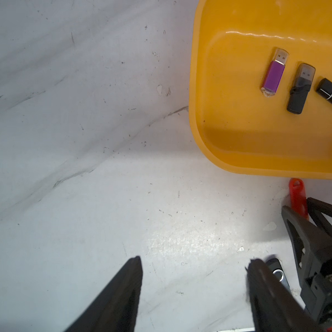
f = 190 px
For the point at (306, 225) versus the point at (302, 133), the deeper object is the point at (302, 133).
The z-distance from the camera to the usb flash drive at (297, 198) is 21 cm.
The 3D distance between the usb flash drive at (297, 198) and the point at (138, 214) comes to 20 cm.
